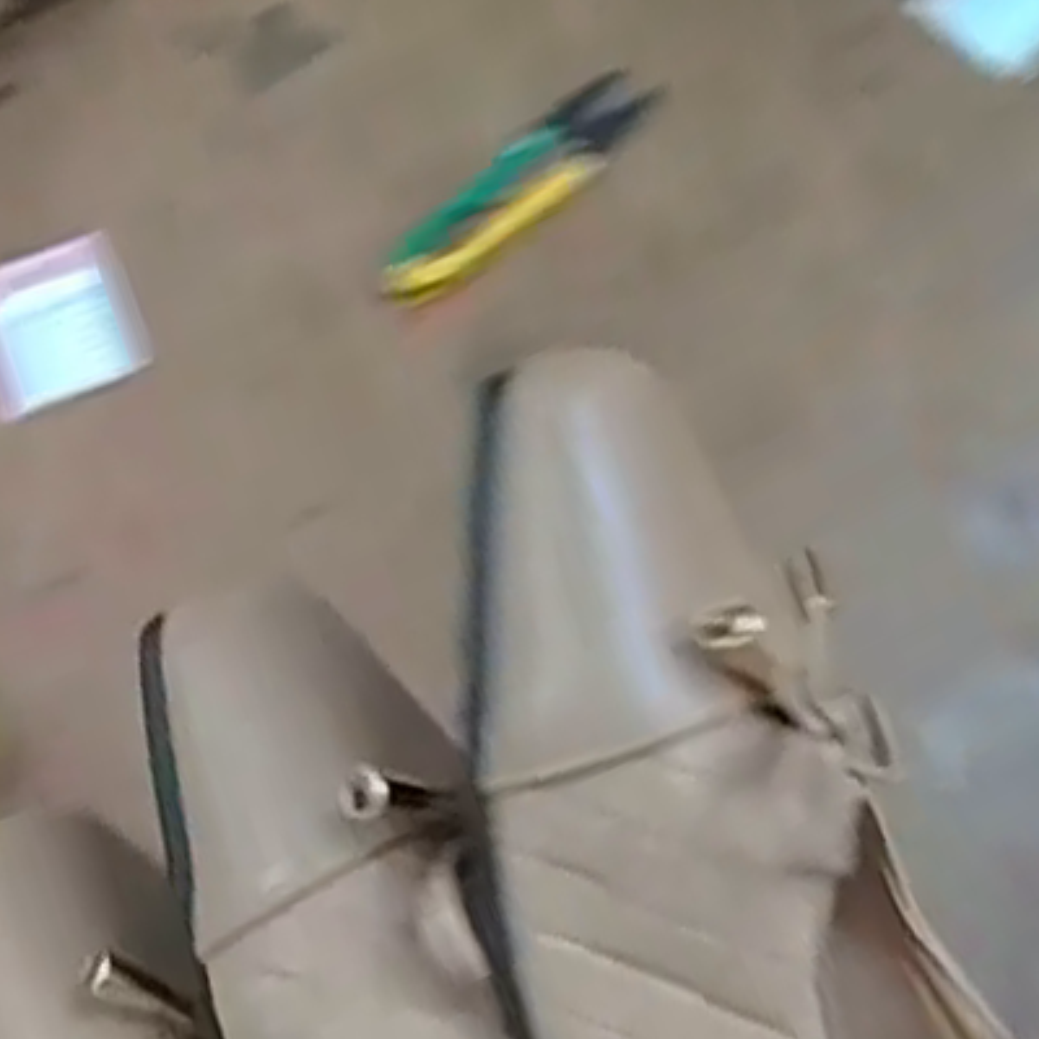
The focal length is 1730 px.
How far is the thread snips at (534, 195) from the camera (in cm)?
51.6
